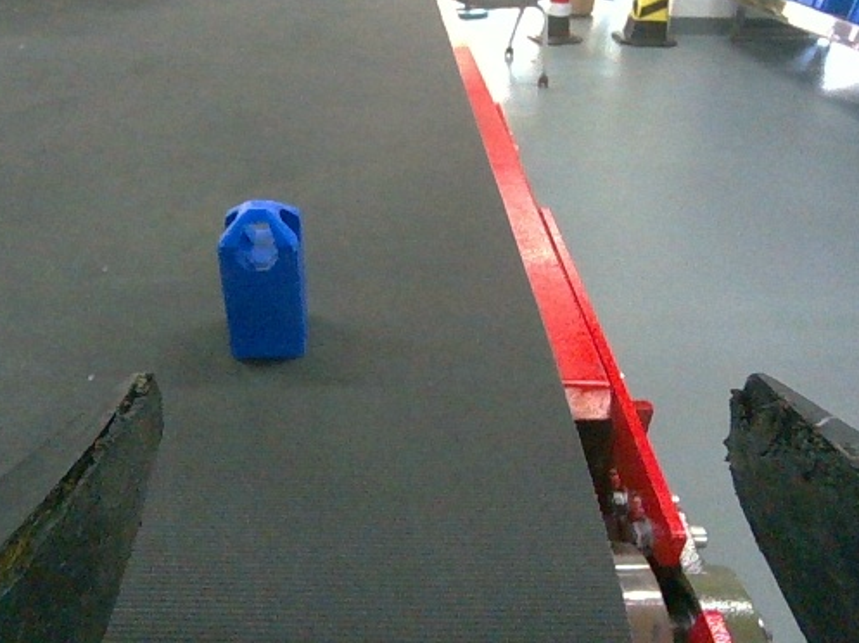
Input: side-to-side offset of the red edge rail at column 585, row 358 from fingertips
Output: Approximately 0.118 m to the right.
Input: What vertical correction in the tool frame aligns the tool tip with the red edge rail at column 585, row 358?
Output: You'd move 0.215 m down.
